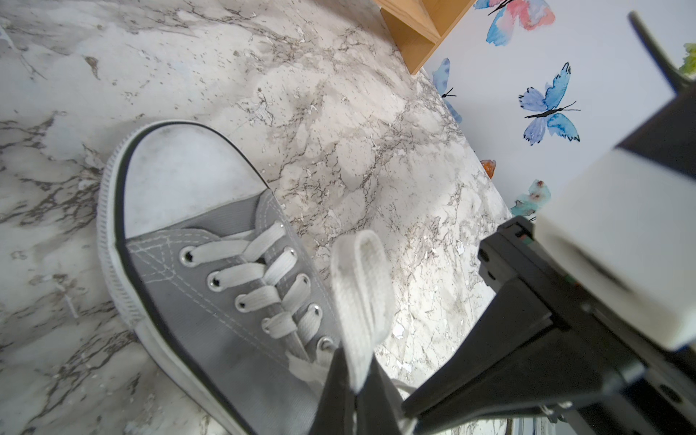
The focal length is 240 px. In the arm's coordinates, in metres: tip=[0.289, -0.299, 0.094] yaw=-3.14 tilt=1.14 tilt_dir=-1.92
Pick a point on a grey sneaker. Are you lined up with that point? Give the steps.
Grey sneaker: at (218, 292)
Where the gripper would land if lowered vertically: (313, 363)
Error right in the image: about -0.045 m
Error up in the image: about 0.028 m
Image right, in the arm's axes = (cos(yaw), sin(yaw)) = (cos(-3.14), sin(-3.14)) = (-1.000, -0.002)
Image up, in the arm's axes = (-sin(yaw), cos(yaw)) = (0.002, -1.000)
Move = error right * image right + error up * image up = -0.045 * (-1.000, -0.002) + 0.028 * (0.002, -1.000) = (0.045, -0.028) m
Target = tip + move = (0.289, -0.299) + (0.045, -0.028) = (0.334, -0.327) m
Length of the move = sqrt(0.045^2 + (-0.028)^2) = 0.053 m
Lined up (within 0.02 m)? 0.053 >= 0.02, so no
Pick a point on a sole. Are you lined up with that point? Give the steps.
Sole: at (129, 304)
Where the gripper would land if lowered vertically: (313, 363)
Error right in the image: about -0.077 m
Error up in the image: about 0.019 m
Image right, in the arm's axes = (cos(yaw), sin(yaw)) = (cos(-3.14), sin(-3.14)) = (-1.000, -0.002)
Image up, in the arm's axes = (-sin(yaw), cos(yaw)) = (0.002, -1.000)
Move = error right * image right + error up * image up = -0.077 * (-1.000, -0.002) + 0.019 * (0.002, -1.000) = (0.077, -0.019) m
Target = tip + move = (0.289, -0.299) + (0.077, -0.019) = (0.366, -0.318) m
Length of the move = sqrt(0.077^2 + (-0.019)^2) = 0.079 m
Lined up (within 0.02 m)? 0.079 >= 0.02, so no
